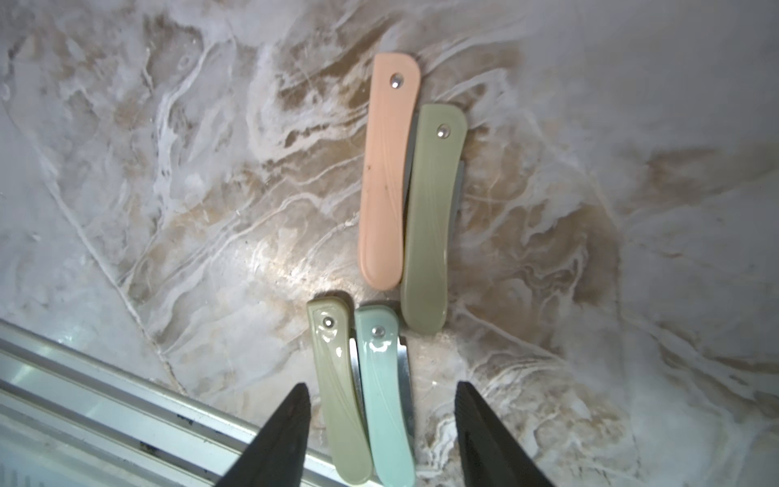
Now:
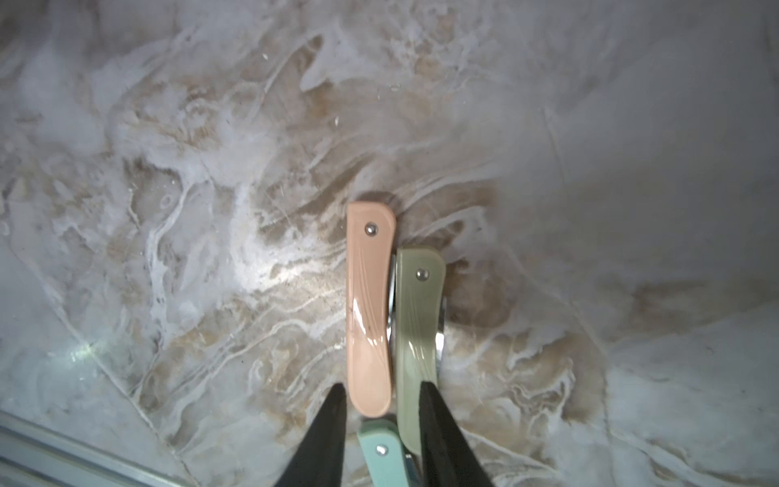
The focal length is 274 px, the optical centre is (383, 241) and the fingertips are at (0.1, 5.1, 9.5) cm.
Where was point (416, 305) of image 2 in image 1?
[434, 166]
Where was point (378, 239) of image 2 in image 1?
[402, 92]
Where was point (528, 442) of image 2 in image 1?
[538, 329]
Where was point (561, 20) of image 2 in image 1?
out of view
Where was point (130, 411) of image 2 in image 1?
[117, 304]
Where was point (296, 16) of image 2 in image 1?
out of view
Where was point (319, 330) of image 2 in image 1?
[331, 205]
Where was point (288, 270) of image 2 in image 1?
[305, 138]
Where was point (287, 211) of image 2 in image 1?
[309, 73]
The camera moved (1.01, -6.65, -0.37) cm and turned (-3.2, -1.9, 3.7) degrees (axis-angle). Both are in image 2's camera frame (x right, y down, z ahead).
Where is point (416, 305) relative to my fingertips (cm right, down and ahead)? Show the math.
Same point in image 1: (434, 166)
Lens distortion: small
With the camera's turn undone = (434, 166) rotated by (3.2, 1.9, -3.7) degrees = (439, 145)
Parallax in y = 145 − 305 = -160 px
Pixels from centre = 145 − 241 = -96 px
Depth = (focal length × move down − pixels from centre × move ahead) ÷ parallax = (274 × (-6.65) − (-96) × (-0.37)) ÷ (-160) = (-1822.1 − 35.52) ÷ (-160) = -1857.62 ÷ (-160) = 11.6 cm
Right of the camera ≈ 1.4 cm
Down from the camera ≈ 2.5 cm
From the fingertips = (right, down, depth) − fingertips = (1.4, 2.5, 11.6) − (0.1, 5.1, 9.5) = (1.3, -2.6, 2.1) cm
Between the fingers? no
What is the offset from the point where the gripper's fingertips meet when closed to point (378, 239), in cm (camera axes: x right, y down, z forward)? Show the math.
Same point in image 1: (402, 92)
Lens distortion: small
With the camera's turn undone = (402, 92) rotated by (3.2, 1.9, -3.7) degrees = (401, 70)
Parallax in y = 70 − 239 = -169 px
Pixels from centre = 70 − 241 = -171 px
Depth = (focal length × move down − pixels from centre × move ahead) ÷ parallax = (274 × (-6.65) − (-171) × (-0.37)) ÷ (-169) = (-1822.1 − 63.27) ÷ (-169) = -1885.37 ÷ (-169) = 11.2 cm
Right of the camera = (x − centre x) × depth ÷ focal length = (378 − 383) × 11.2 ÷ 274 = -0.2 cm
Down from the camera = (y − centre y) × depth ÷ focal length = (239 − 241) × 11.2 ÷ 274 = -0.1 cm
From the fingertips = (right, down, depth) − fingertips = (-0.2, -0.1, 11.2) − (0.1, 5.1, 9.5) = (-0.3, -5.2, 1.7) cm
Between the fingers? no
